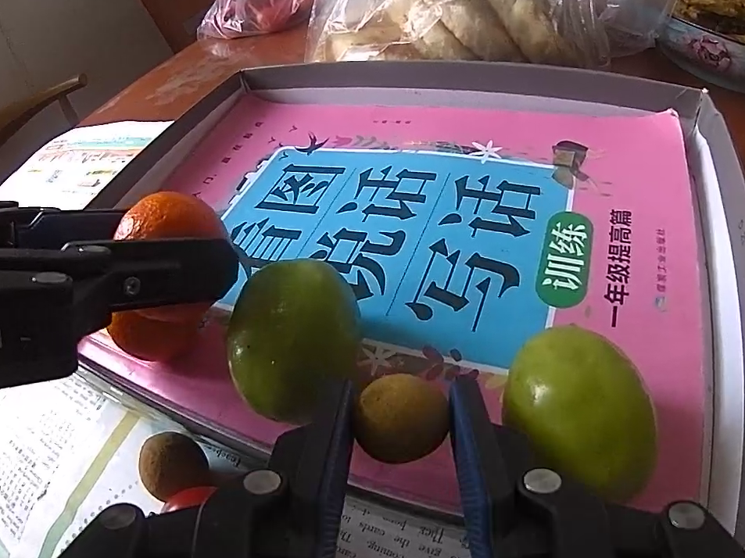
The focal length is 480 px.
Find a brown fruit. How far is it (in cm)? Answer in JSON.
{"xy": [399, 413], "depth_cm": 10.8}
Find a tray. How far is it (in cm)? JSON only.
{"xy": [355, 137], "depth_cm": 26.8}
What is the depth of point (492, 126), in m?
0.253
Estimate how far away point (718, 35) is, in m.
0.249
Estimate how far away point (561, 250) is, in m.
0.186
